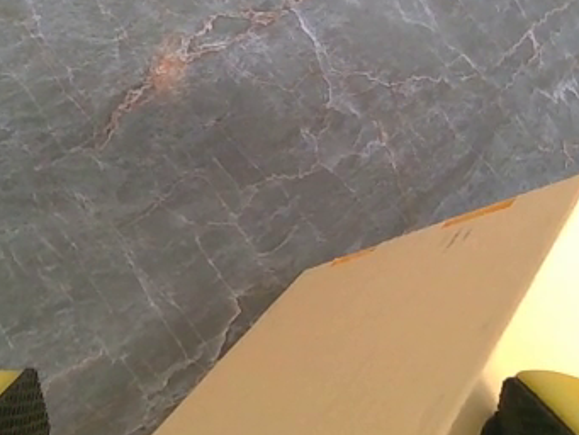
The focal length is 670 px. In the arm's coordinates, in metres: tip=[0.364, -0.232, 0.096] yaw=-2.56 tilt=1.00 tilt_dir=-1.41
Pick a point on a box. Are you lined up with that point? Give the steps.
Box: at (403, 395)
Spot straight below the gripper: (83, 426)
Gap right in the image: about 0.020 m
Gap up in the image: about 0.001 m
Image right, in the arm's axes = (cos(yaw), sin(yaw)) = (cos(-2.56), sin(-2.56)) = (-0.836, -0.549)
Image up, in the arm's axes = (-sin(yaw), cos(yaw)) = (0.549, -0.836)
Move = gap right * image right + gap up * image up = 0.020 * (-0.836, -0.549) + 0.001 * (0.549, -0.836) = (-0.016, -0.012) m
Goal = tip + move = (0.364, -0.232) + (-0.016, -0.012) = (0.348, -0.244) m
Distance to move = sqrt((-0.016)^2 + (-0.012)^2) = 0.02000 m
Lined up (within 0.02 m)? 0.02000 >= 0.02, so no
